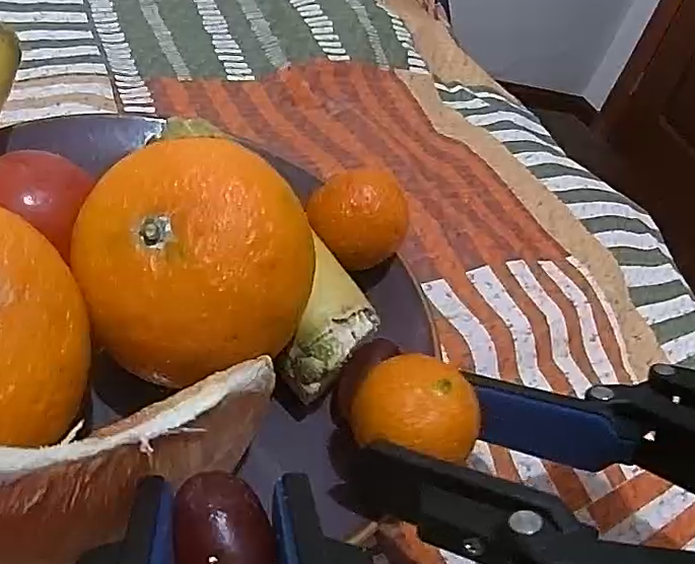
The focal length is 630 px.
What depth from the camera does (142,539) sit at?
0.290ft

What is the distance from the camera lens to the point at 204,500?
108 millimetres

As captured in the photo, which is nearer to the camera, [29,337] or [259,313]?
[29,337]

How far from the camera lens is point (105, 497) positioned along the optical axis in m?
0.104

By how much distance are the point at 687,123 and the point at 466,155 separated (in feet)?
6.104

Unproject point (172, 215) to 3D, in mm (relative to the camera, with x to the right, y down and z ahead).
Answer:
(-38, -15, 134)

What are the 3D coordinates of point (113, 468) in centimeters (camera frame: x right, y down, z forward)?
(-4.2, 3.4, 10.3)

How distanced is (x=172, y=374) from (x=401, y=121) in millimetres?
259

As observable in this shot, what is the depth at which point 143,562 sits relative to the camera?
8.2cm

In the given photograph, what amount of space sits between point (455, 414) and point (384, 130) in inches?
8.71

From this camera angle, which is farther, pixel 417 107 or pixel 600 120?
pixel 600 120

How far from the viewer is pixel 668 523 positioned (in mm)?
215

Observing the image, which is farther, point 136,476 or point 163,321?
point 163,321

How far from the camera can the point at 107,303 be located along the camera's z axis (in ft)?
0.440

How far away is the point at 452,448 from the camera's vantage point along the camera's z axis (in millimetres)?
147

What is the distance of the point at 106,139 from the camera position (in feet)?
0.740

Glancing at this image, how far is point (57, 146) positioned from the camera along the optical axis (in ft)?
0.706

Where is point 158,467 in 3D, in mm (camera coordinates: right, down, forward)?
(-37, 37, 115)

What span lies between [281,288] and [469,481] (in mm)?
60

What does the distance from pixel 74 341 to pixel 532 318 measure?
18.7cm

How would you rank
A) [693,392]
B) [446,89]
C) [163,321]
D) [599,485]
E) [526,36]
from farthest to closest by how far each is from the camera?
[526,36] > [446,89] > [599,485] > [693,392] > [163,321]

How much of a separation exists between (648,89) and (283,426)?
215.3 cm

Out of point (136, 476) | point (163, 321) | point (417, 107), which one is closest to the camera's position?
point (136, 476)
